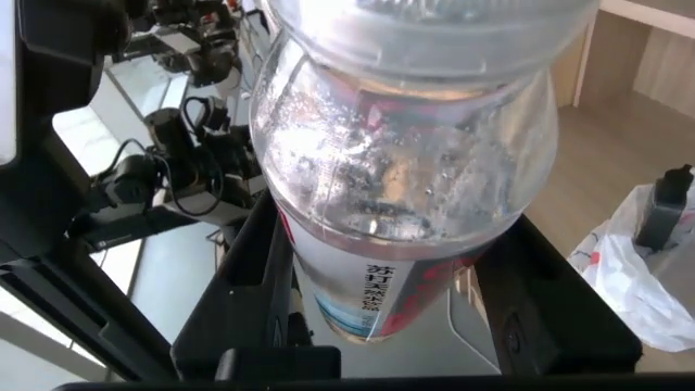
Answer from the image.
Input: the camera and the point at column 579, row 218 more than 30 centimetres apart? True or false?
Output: true
